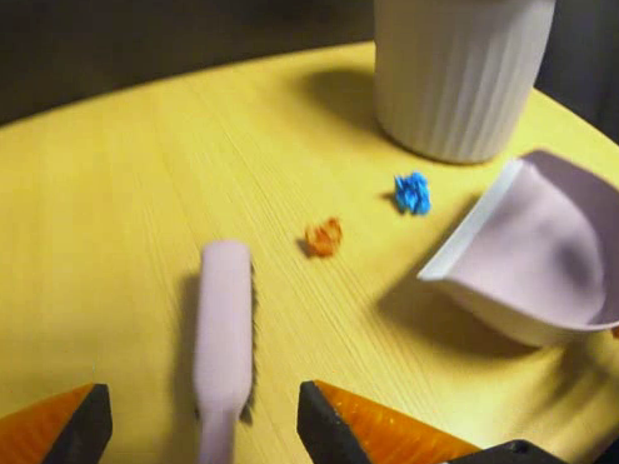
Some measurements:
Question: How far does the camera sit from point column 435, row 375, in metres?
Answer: 0.252 metres.

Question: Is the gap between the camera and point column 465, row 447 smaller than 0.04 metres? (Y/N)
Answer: N.

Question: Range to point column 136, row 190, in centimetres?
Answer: 36.2 centimetres.

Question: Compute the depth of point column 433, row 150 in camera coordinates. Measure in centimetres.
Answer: 39.7 centimetres.

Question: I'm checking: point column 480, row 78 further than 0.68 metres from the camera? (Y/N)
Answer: N.

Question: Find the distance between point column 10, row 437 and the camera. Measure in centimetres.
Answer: 7.7 centimetres.

